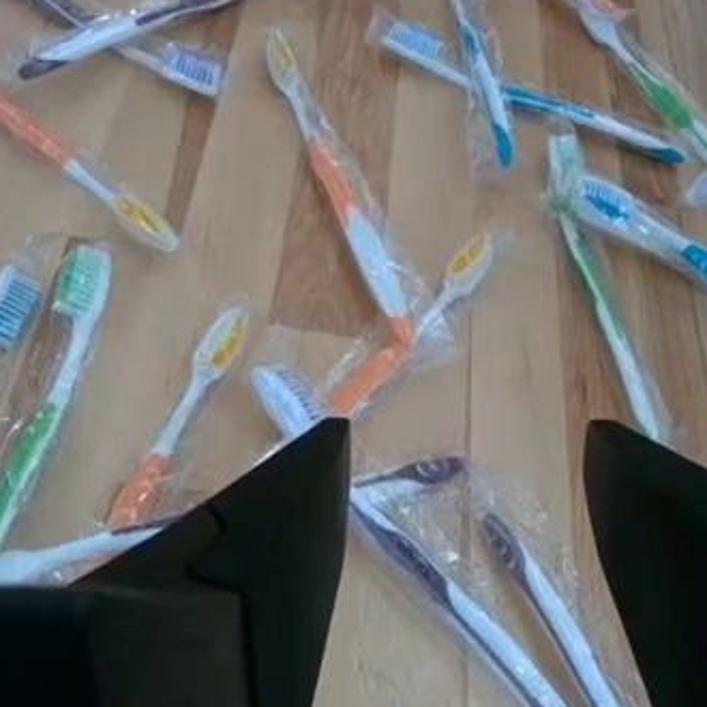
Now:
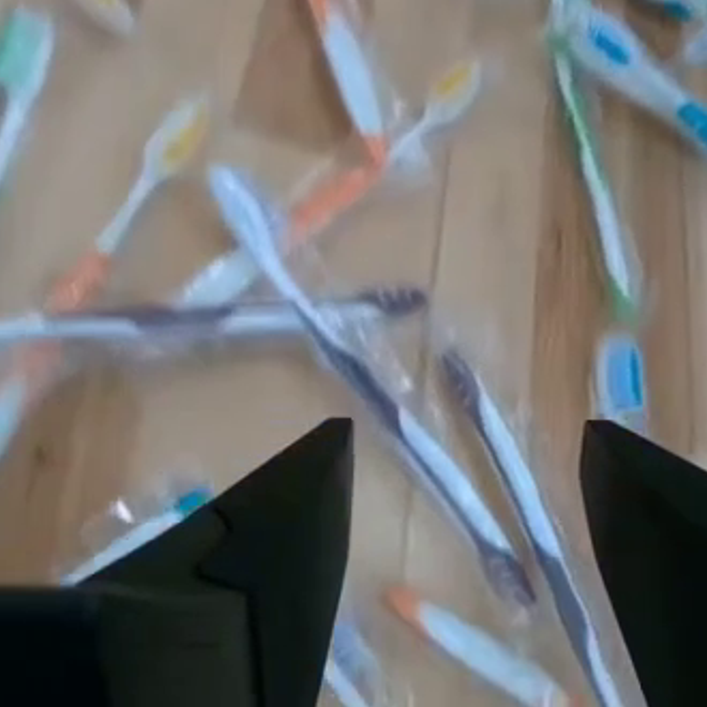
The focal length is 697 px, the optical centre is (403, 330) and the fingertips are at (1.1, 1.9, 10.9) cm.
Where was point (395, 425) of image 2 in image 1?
[443, 595]
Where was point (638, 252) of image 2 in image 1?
[662, 392]
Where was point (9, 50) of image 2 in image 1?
[73, 282]
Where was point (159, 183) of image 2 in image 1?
[208, 386]
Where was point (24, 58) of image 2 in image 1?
[86, 288]
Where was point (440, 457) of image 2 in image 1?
[491, 625]
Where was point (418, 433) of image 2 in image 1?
[467, 603]
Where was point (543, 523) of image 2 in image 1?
[602, 688]
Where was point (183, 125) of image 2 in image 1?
[226, 329]
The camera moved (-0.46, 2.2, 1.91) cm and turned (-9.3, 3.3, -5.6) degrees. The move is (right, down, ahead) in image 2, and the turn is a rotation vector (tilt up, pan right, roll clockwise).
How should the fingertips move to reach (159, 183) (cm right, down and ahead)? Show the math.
Same point in image 1: (208, 386)
Lens distortion: small
Corrected for the turn = (208, 386) rotated by (9.3, -3.3, 5.6) degrees = (164, 251)
Disparity in y = 251 - 183 = 68 px
Pixels from centre = 251 - 330 = -79 px
Depth = (focal length * move down - pixels from centre * move ahead) / disparity = (697 * 2.2 - (-79) * 1.91) / 68 = (1533.4 - (-150.89)) / 68 = 1684.29 / 68 = 24.8 cm
Right of the camera = (x - centre x) * depth / focal length = (159 - 403) * 24.8 / 697 = -8.7 cm
Down from the camera = (y - centre y) * depth / focal length = (183 - 330) * 24.8 / 697 = -5.2 cm
Offset = (right, down, depth) - fingertips = (-8.7, -5.2, 24.8) - (1.1, 1.9, 10.9) = (-9.8, -7.1, 13.9) cm
Would the fingertips close on that exact spot? no
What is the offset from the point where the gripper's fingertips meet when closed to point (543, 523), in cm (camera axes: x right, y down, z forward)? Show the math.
Same point in image 1: (602, 688)
Lens distortion: small
Corrected for the turn = (602, 688) rotated by (9.3, -3.3, 5.6) degrees = (520, 566)
Disparity in y = 566 - 523 = 43 px
Pixels from centre = 566 - 330 = 236 px
Depth = (focal length * move down - pixels from centre * move ahead) / disparity = (697 * 2.2 - 236 * 1.91) / 43 = (1533.4 - 450.76) / 43 = 1082.64 / 43 = 25.2 cm
Right of the camera = (x - centre x) * depth / focal length = (543 - 403) * 25.2 / 697 = 5.1 cm
Down from the camera = (y - centre y) * depth / focal length = (523 - 330) * 25.2 / 697 = 7.0 cm
Offset = (right, down, depth) - fingertips = (5.1, 7.0, 25.2) - (1.1, 1.9, 10.9) = (4.0, 5.1, 14.3) cm
Would the fingertips close on that exact spot? no
